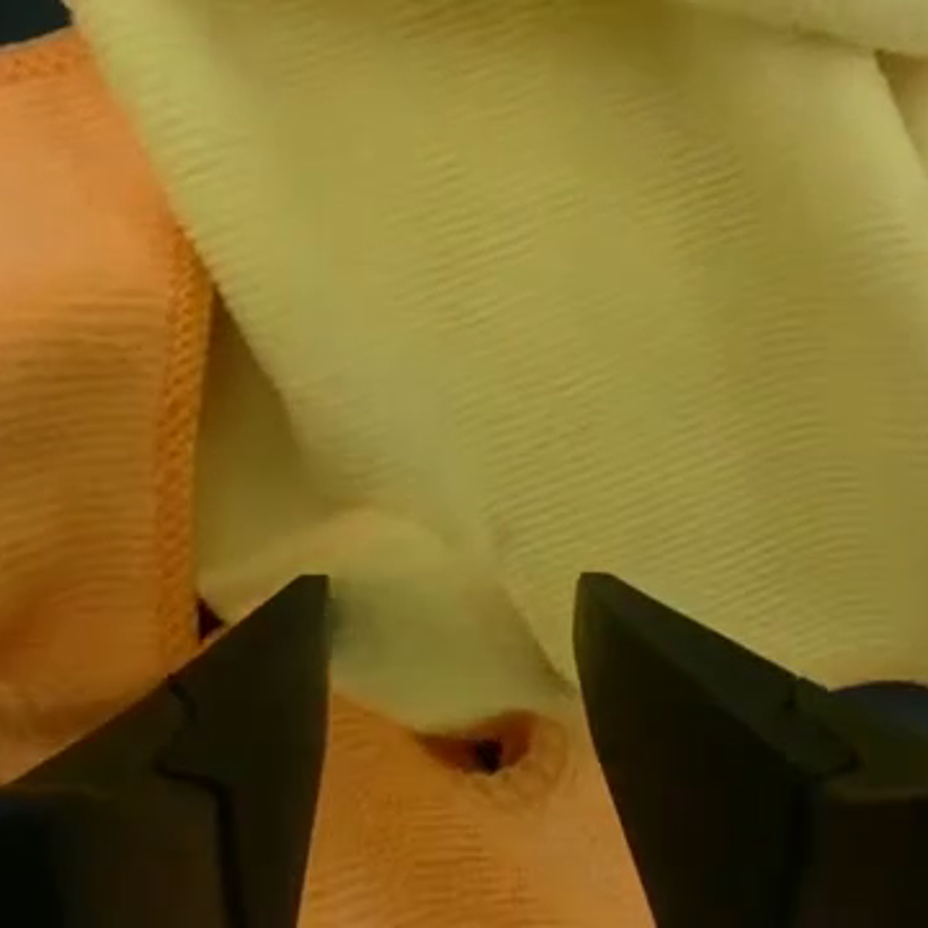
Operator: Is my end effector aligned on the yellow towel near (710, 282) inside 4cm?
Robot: No.
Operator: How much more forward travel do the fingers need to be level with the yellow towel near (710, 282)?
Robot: 1.6cm.
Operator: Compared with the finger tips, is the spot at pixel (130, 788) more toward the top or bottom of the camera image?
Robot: Bottom.
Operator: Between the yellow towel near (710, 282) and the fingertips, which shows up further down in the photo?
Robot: The fingertips.
